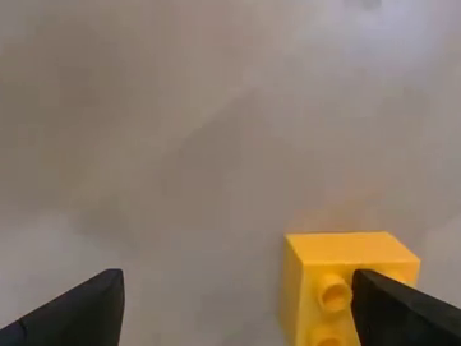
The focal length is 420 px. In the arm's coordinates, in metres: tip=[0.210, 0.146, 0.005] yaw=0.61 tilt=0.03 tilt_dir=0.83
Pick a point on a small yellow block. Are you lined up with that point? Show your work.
Small yellow block: at (342, 295)
Going straight down, the gripper lands at: (235, 259)
Offset right in the picture ≈ 0.026 m
Offset up in the picture ≈ -0.003 m
Picture right, in the arm's axes = (cos(yaw), sin(yaw)) = (cos(0.61), sin(0.61)) = (0.820, 0.573)
Picture up, in the arm's axes = (-sin(yaw), cos(yaw)) = (-0.573, 0.820)
Move = offset right · picture right + offset up · picture up = 0.026 · (0.820, 0.573) + (-0.003) · (-0.573, 0.820) = (0.023, 0.012) m
Goal = tip + move = (0.210, 0.146) + (0.023, 0.012) = (0.233, 0.158) m
Distance to move = √(0.023² + 0.012²) = 0.026 m
Lined up (within 0.02 m)? 0.026 ≥ 0.02, so no
